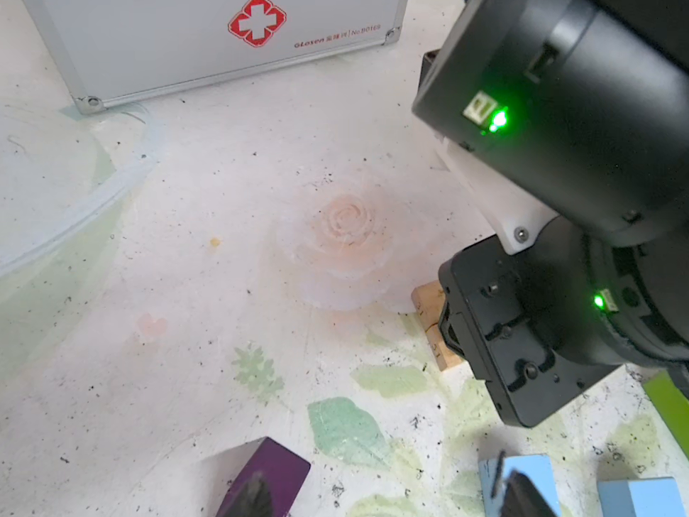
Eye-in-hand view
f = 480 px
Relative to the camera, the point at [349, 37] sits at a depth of 0.38 m.
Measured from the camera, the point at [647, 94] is 0.08 m away.
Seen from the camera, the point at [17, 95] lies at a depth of 0.35 m.
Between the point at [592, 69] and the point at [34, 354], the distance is 0.30 m.
